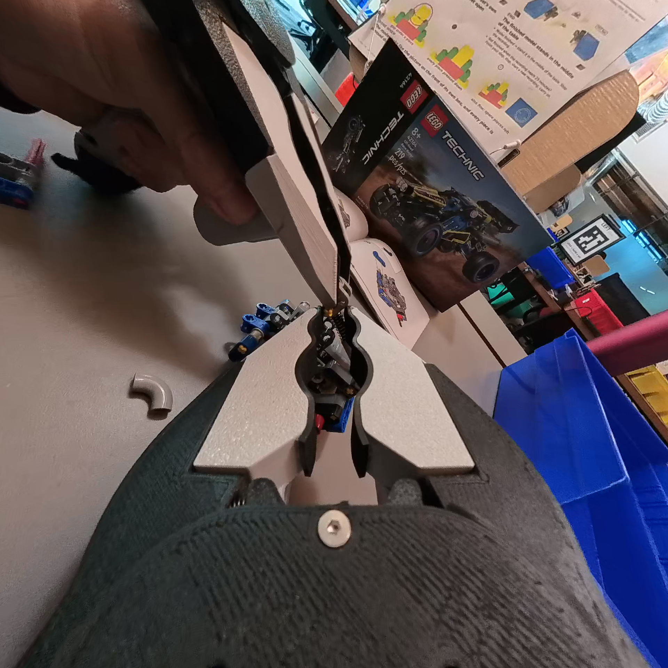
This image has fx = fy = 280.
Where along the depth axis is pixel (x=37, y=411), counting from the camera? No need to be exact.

10 centimetres

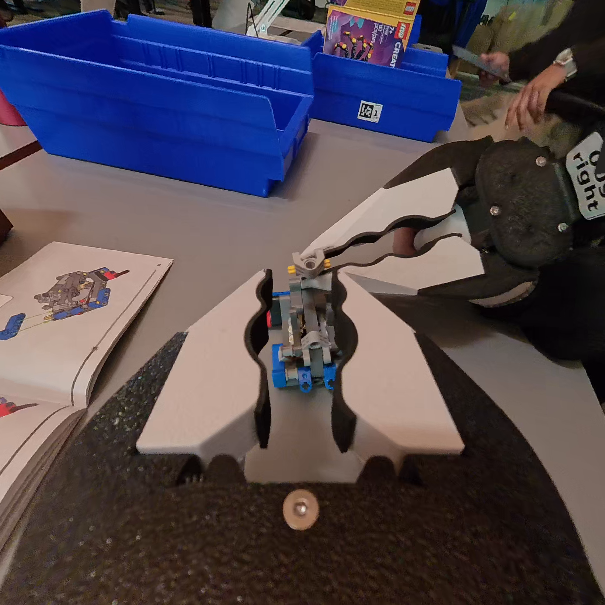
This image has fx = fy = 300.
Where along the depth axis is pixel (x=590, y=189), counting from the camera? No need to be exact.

16 centimetres

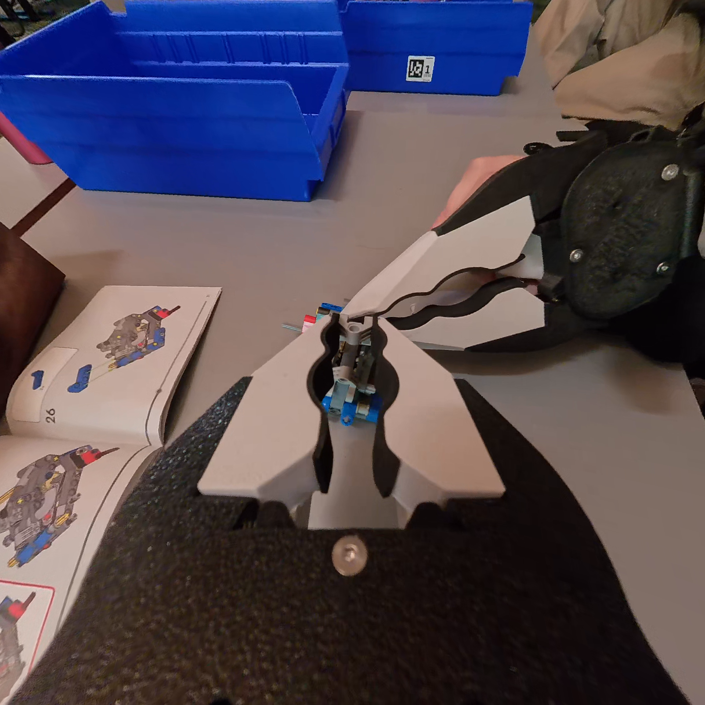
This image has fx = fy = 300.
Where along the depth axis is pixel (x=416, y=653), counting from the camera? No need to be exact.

4 centimetres

